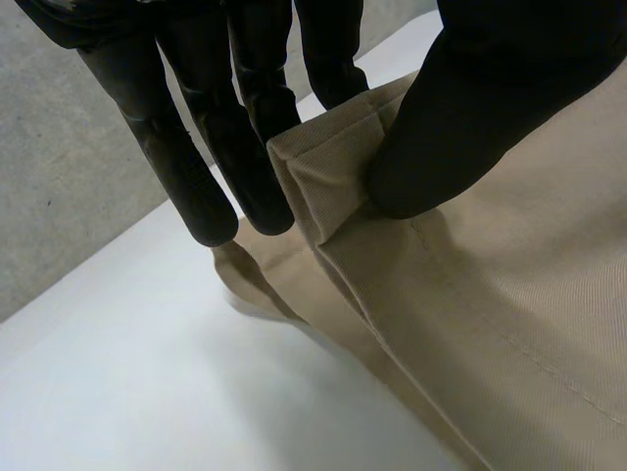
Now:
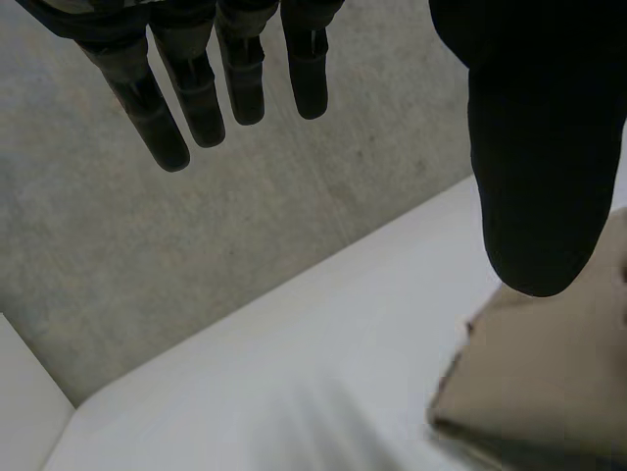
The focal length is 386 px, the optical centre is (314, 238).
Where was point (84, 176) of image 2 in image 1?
out of view
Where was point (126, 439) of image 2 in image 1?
out of view
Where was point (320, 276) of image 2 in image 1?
[167, 215]
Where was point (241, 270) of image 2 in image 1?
[68, 222]
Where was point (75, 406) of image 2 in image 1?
out of view
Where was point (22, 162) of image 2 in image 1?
out of view
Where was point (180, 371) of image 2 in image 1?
[1, 356]
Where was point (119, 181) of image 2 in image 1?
out of view
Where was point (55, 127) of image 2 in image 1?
out of view
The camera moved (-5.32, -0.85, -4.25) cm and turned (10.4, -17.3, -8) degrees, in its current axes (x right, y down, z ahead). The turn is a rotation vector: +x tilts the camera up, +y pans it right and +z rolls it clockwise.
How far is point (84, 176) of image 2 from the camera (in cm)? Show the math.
In image 1: out of view, so can't triangulate
Estimated depth ~ 62.9 cm
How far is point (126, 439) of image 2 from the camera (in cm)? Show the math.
In image 1: out of view, so can't triangulate
Estimated depth ~ 47.4 cm
